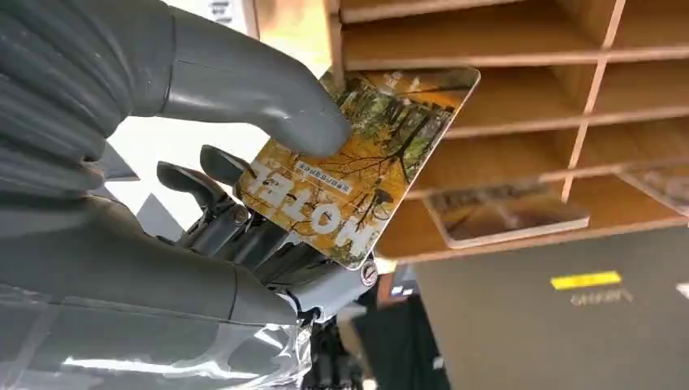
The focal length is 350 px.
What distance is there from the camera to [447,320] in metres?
0.357

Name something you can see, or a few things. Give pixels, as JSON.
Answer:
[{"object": "card", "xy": [358, 174]}]
